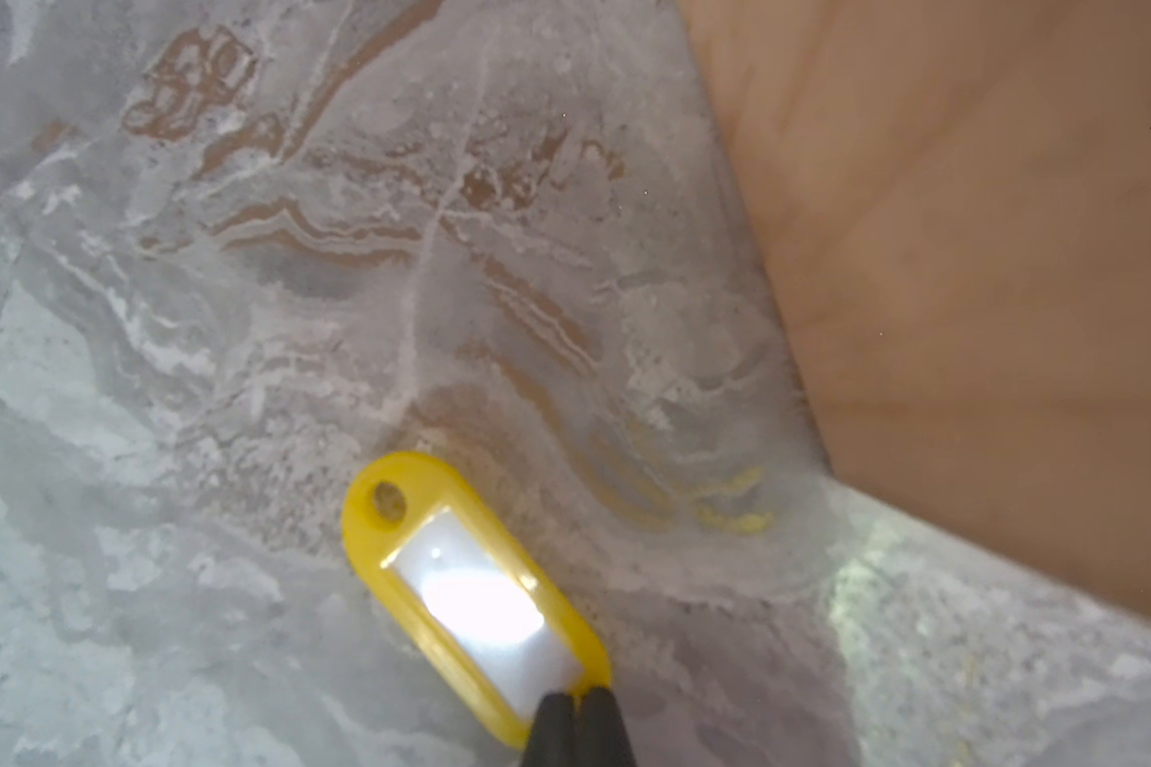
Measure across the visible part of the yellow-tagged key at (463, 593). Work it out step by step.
Actual size ≈ 2.1 cm
Edge pixels: (411, 638), (520, 546)
Apparent size = √((520 − 411)² + (638 − 546)²) = 143 px
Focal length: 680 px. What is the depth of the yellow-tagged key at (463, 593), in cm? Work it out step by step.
Depth = focal length × actual size ÷ apparent size = 680 × 2.1 ÷ 143 = 10.0 cm
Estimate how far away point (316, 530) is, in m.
0.108
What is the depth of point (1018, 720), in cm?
9.4
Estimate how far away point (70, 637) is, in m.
0.112
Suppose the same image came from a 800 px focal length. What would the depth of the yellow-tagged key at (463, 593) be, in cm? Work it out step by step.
Depth = focal length × actual size ÷ apparent size = 800 × 2.1 ÷ 143 = 11.7 cm
